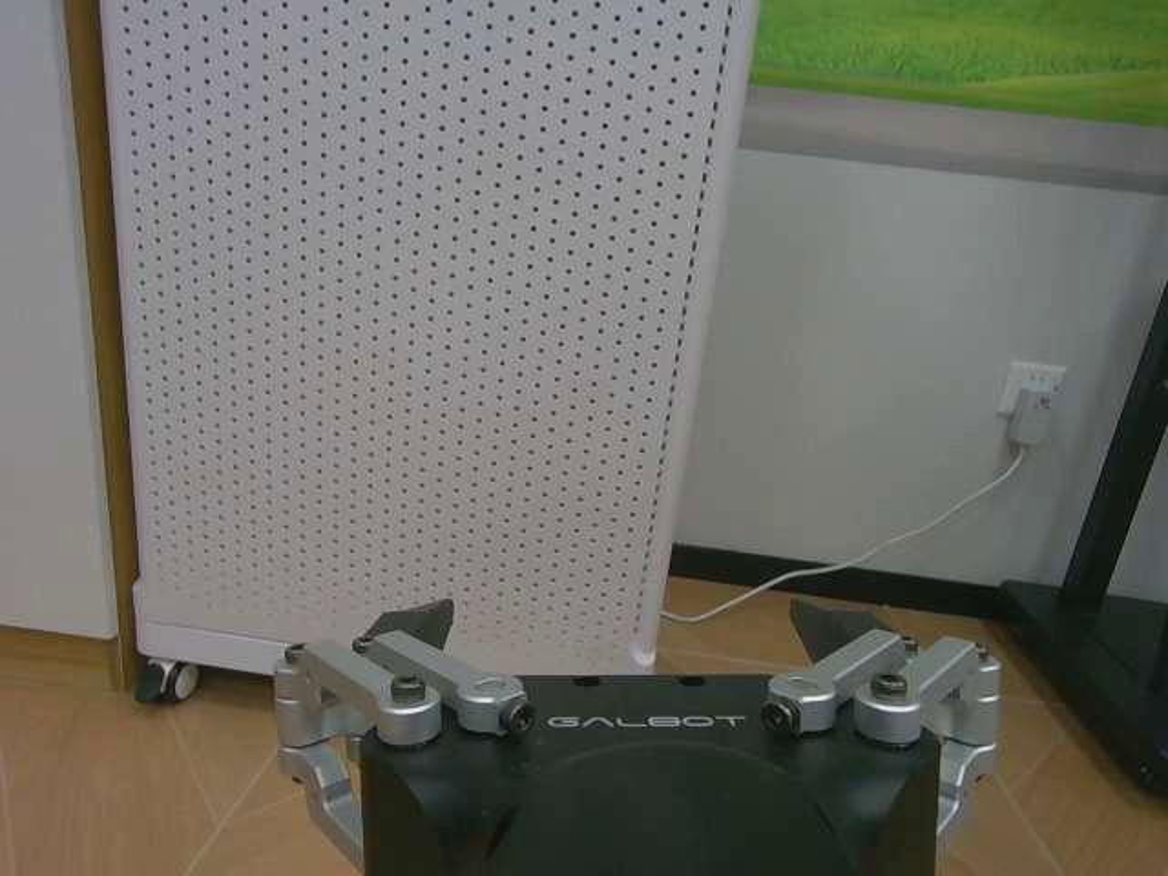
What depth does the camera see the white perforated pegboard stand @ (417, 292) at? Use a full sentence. The white perforated pegboard stand @ (417, 292) lies at roughly 25.2 in from the camera.
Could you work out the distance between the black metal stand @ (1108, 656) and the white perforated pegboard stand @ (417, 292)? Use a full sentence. Going straight from the black metal stand @ (1108, 656) to the white perforated pegboard stand @ (417, 292) covers 39.5 in.
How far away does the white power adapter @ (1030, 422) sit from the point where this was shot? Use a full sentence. The white power adapter @ (1030, 422) is at a depth of 42.6 in.
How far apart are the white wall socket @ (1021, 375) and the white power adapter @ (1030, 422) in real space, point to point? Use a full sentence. The Euclidean distance from the white wall socket @ (1021, 375) to the white power adapter @ (1030, 422) measures 2.9 in.
